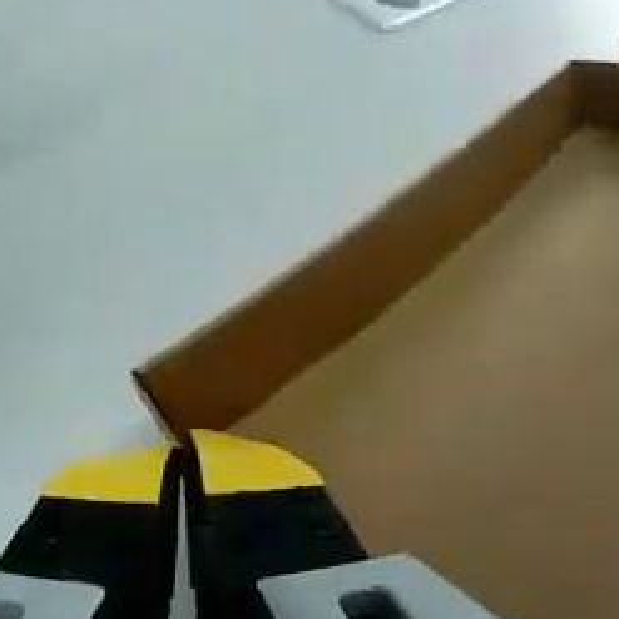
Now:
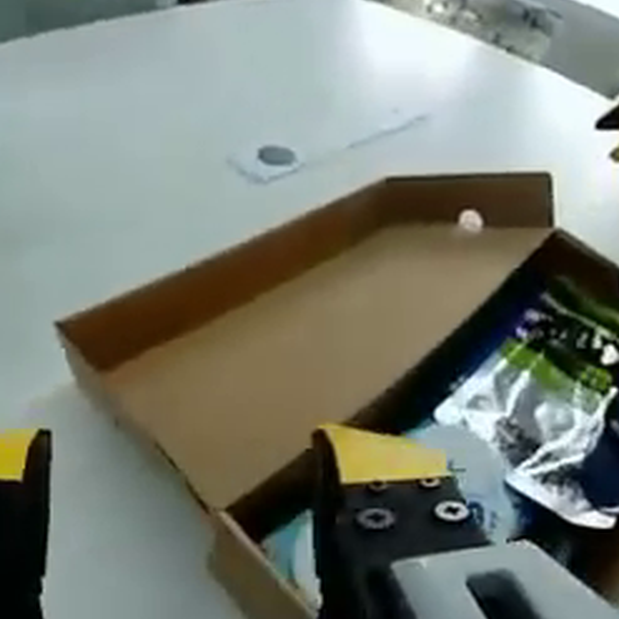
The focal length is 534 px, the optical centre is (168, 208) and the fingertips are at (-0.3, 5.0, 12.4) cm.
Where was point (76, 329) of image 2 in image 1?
[161, 381]
